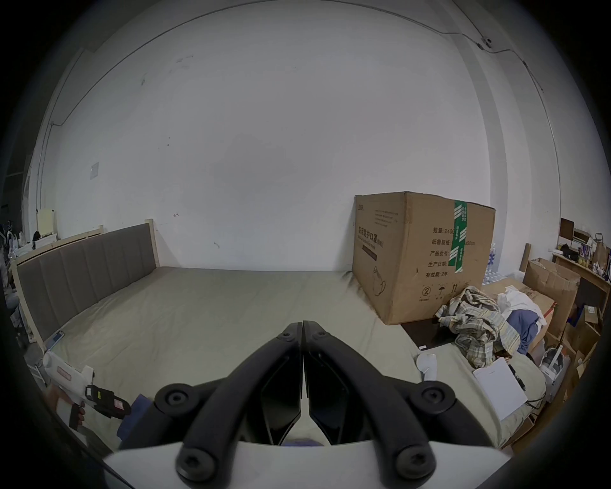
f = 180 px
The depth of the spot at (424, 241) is 0.534 m.
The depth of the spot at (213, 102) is 0.905 m.
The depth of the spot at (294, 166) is 1.042 m.
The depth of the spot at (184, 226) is 1.120 m.
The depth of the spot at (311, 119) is 0.965 m.
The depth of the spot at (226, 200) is 1.084 m.
